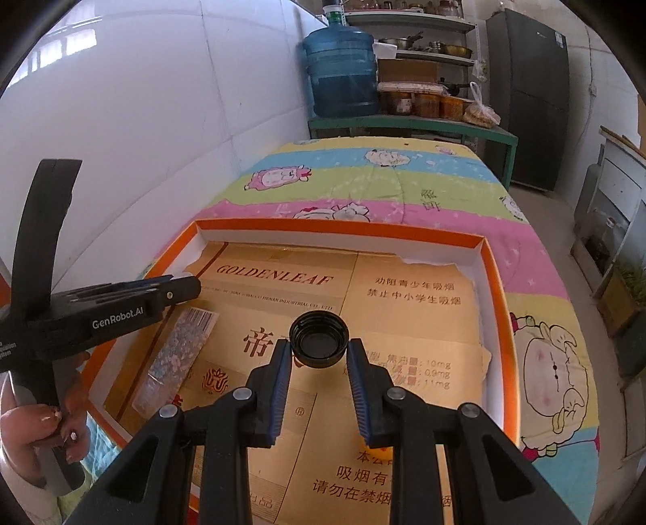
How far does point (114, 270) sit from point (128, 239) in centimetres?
4.6

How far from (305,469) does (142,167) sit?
0.375 metres

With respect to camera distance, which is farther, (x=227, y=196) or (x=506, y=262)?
(x=227, y=196)

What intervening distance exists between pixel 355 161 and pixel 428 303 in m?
0.338

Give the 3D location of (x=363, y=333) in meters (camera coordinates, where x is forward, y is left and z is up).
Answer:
(0.163, -0.029, -0.035)

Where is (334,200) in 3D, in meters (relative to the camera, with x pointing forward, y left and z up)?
(0.305, -0.018, 0.105)

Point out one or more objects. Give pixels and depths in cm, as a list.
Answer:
- round black plastic cap (320, 340): 12.7 cm

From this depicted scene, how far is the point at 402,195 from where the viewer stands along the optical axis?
0.302 metres

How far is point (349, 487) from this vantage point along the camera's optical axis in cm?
9.8

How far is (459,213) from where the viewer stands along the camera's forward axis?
26.2cm

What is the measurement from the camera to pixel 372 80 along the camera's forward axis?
2.261 feet

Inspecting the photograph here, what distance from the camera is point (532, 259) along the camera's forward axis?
7.63 inches

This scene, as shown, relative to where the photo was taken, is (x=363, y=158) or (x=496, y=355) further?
(x=363, y=158)

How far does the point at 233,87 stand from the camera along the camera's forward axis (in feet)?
1.238

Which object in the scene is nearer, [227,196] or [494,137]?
[227,196]

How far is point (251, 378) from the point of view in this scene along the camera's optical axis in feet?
0.294

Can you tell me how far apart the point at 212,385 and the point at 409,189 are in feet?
1.074

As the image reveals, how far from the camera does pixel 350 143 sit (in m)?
0.512
